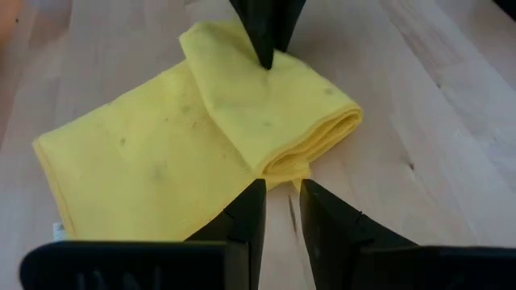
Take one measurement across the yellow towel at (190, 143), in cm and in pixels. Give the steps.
Real span ≈ 21.4 cm
Endpoints: (68, 232), (302, 62)
Span in the image = √((302 - 68)² + (232 - 62)²) = 289 px
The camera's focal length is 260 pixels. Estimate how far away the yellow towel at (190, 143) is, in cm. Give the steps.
Distance = focal length · real span / span in the image = 260 · 21.4 / 289 = 19.3 cm
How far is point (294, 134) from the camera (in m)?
0.167
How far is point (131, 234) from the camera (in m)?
0.180
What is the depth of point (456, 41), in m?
0.218
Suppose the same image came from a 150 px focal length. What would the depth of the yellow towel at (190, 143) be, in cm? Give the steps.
Distance = focal length · real span / span in the image = 150 · 21.4 / 289 = 11.1 cm
